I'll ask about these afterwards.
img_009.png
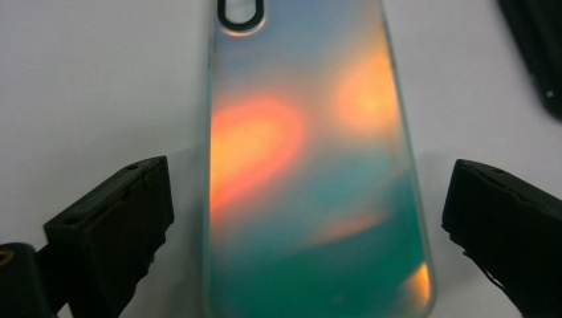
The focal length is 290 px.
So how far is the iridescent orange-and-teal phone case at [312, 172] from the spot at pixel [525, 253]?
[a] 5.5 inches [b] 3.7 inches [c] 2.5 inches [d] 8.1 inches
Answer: c
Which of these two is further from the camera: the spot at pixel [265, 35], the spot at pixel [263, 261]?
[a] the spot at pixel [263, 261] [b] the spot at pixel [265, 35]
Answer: b
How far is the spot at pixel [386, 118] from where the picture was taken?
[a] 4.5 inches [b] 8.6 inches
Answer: a
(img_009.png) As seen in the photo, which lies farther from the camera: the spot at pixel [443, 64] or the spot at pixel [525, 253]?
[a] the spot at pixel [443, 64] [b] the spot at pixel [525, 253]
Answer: a
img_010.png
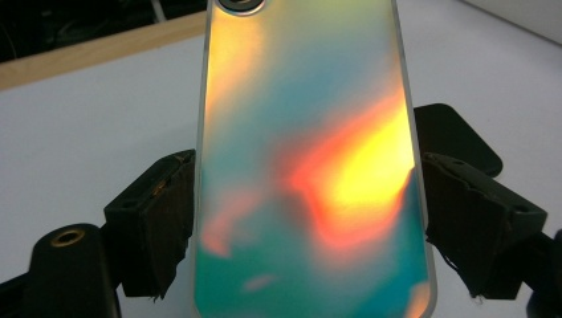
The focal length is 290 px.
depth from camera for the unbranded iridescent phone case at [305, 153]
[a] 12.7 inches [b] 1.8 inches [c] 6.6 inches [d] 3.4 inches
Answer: d
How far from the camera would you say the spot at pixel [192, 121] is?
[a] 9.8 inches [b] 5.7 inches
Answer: a
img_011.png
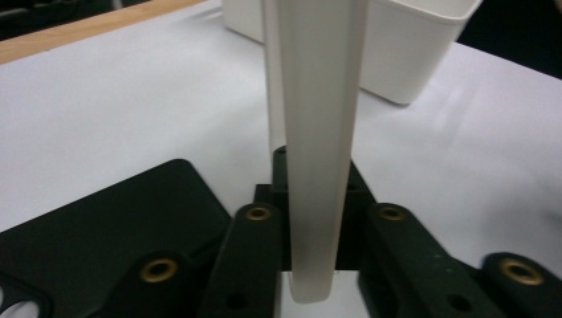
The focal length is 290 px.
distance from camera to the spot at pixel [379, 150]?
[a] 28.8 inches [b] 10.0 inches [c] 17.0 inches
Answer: b
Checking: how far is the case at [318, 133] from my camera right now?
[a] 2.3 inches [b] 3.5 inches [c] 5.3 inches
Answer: a
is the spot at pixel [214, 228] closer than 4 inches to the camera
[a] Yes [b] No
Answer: b
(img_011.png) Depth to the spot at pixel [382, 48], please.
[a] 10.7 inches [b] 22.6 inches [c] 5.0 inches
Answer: a
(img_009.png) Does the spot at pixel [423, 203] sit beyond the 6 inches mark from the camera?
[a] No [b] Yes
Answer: a
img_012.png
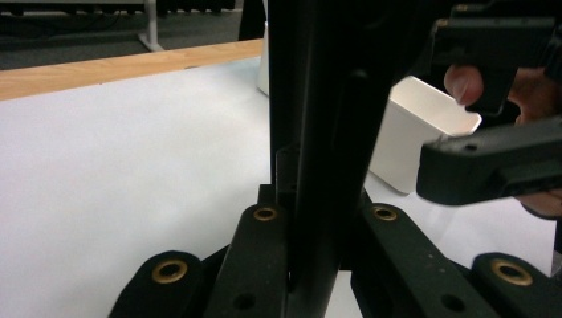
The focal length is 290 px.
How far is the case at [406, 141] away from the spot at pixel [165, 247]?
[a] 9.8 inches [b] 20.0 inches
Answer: a
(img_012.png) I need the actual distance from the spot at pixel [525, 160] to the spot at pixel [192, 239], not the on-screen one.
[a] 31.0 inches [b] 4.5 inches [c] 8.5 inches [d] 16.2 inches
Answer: c
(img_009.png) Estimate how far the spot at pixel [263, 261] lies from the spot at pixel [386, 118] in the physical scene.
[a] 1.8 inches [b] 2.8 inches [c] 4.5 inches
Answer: b
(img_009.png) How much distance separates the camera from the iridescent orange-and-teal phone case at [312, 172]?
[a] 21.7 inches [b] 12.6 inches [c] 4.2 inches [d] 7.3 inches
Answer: c
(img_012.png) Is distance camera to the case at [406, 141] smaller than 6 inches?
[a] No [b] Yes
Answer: a
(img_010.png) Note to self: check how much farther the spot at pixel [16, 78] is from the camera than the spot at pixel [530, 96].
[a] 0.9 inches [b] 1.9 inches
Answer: b
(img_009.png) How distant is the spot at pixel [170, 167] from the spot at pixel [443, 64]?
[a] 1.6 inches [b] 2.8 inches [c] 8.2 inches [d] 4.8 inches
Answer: d
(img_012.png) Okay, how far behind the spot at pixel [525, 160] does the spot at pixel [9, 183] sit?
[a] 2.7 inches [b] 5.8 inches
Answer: b
